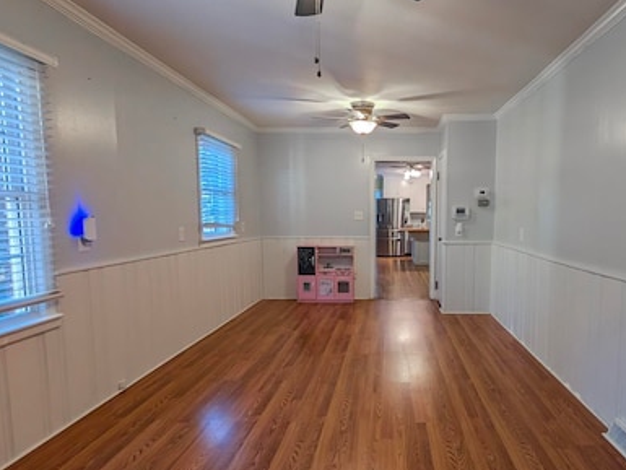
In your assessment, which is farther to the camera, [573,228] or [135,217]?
[135,217]

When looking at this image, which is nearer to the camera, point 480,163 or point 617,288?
point 617,288

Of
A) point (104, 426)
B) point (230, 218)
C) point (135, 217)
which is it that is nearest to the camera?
point (104, 426)

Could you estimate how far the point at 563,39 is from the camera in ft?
9.01

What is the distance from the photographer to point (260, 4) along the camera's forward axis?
254 centimetres

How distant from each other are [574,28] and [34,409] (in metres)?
4.06

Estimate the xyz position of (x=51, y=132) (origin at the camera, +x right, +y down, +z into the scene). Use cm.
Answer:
(-149, -59, 258)

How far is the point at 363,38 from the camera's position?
2904mm

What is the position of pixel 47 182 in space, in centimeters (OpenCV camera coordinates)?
(-150, -29, 256)

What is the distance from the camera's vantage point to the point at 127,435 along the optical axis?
2520 mm

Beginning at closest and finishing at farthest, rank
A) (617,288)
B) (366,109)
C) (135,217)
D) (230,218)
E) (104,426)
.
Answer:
(617,288)
(104,426)
(135,217)
(366,109)
(230,218)

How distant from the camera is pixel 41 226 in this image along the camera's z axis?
8.28 ft

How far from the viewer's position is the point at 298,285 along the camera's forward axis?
617cm

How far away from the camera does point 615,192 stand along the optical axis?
88.7 inches

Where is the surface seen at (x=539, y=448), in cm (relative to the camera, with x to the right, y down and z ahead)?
(129, 121, 209)

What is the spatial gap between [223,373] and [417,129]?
4278mm

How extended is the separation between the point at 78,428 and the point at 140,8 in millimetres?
2618

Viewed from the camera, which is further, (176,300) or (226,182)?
(226,182)

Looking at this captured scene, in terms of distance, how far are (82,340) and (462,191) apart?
14.0ft

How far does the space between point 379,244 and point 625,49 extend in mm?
9479

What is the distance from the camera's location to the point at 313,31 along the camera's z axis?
2.85 metres

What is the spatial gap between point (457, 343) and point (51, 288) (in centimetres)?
337

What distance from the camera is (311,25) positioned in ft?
9.04
